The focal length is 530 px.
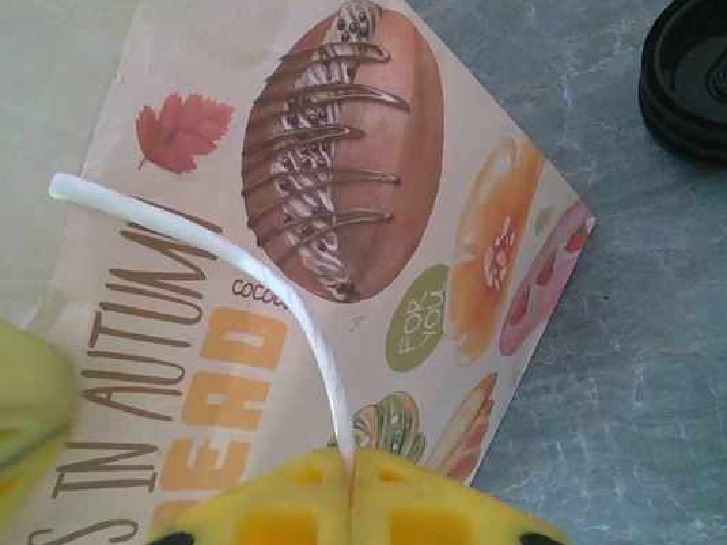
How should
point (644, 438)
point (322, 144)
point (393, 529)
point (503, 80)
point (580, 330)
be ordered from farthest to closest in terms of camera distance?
point (503, 80)
point (580, 330)
point (644, 438)
point (322, 144)
point (393, 529)

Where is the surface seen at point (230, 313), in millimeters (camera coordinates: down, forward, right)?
(10, 126, -32)

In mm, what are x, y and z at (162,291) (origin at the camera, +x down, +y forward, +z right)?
(4, 114, -43)

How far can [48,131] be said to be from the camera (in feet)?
0.310

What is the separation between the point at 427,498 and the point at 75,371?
0.241 feet

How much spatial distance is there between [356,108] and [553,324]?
0.704 feet

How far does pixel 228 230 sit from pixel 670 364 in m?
0.249

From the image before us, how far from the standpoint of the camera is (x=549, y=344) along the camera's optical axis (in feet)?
1.011

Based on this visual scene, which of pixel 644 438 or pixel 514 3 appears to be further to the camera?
pixel 514 3

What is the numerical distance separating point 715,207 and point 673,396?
100mm

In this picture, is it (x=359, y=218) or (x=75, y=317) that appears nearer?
(x=75, y=317)

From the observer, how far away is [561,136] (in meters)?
0.325

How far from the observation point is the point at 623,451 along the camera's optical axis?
27.9 cm

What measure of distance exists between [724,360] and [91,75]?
29.3 centimetres

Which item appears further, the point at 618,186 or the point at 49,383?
the point at 618,186

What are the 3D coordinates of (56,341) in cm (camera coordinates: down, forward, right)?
(1.3, 10.0, -5.9)

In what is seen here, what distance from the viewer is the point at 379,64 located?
0.144 meters

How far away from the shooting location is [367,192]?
5.94 inches

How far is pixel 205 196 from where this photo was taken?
11.8 cm

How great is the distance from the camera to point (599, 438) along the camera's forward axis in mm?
286

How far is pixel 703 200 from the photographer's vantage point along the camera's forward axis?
0.915 ft

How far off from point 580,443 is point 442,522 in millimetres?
252

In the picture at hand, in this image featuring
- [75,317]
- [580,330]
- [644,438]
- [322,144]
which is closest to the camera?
[75,317]
